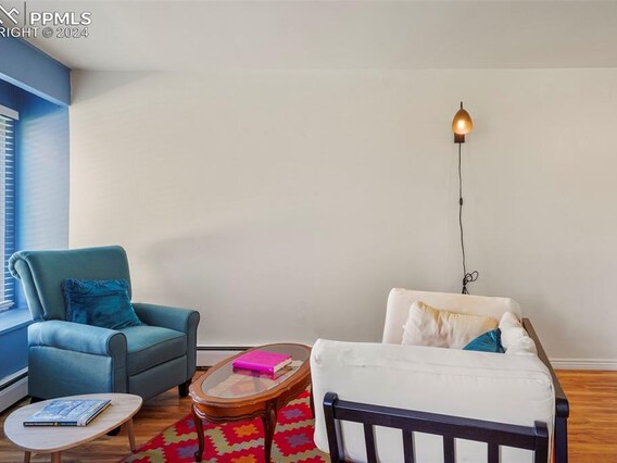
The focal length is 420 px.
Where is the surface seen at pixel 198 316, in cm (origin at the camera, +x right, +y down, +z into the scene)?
(-77, 60, 294)

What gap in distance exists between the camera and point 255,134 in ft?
11.2

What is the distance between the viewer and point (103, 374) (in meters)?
2.29

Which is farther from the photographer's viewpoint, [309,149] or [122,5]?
[309,149]

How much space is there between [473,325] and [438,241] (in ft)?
4.33

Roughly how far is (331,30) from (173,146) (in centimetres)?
156

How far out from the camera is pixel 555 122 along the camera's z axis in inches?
133

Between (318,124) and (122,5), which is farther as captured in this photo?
(318,124)

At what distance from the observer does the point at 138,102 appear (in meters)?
3.42

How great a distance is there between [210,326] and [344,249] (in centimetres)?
128

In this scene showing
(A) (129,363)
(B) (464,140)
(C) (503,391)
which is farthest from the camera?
(B) (464,140)

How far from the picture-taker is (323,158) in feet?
11.2

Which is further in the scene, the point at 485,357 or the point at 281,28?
the point at 281,28

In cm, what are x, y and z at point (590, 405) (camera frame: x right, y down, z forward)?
(183, 113, 275)

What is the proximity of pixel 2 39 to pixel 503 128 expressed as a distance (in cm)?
357

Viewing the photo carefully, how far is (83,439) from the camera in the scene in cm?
169

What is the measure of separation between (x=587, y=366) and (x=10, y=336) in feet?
14.1

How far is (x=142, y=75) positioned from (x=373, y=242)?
232 centimetres

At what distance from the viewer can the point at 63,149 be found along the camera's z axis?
3.40 m

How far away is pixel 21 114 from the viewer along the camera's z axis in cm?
335

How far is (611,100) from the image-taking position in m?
3.34

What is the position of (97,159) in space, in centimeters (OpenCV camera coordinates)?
(-173, -59, 342)

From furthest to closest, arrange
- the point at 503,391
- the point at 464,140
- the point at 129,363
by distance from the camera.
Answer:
1. the point at 464,140
2. the point at 129,363
3. the point at 503,391
